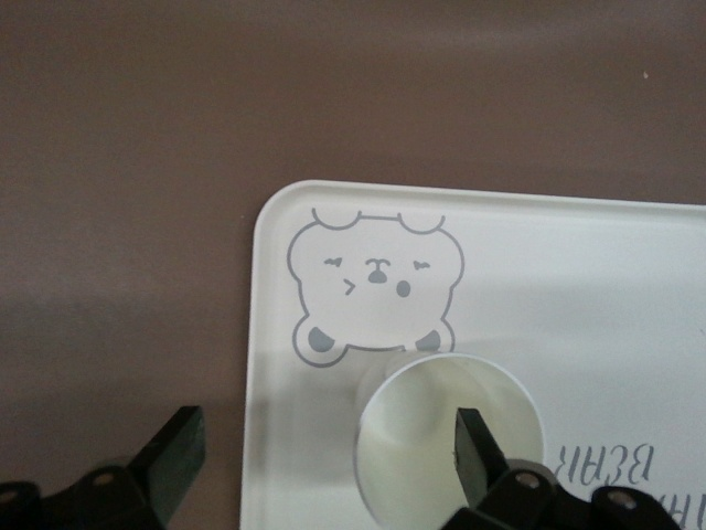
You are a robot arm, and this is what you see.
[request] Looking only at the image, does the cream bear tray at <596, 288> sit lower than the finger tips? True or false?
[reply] False.
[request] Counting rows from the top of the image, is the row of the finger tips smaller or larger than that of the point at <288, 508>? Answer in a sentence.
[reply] The row number is smaller for the finger tips.
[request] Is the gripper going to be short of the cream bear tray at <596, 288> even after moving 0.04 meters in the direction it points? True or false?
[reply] true
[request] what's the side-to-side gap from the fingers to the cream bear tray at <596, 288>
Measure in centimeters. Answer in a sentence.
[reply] The lateral move that lines the hand up with the cream bear tray at <596, 288> is 15.8 centimeters right.
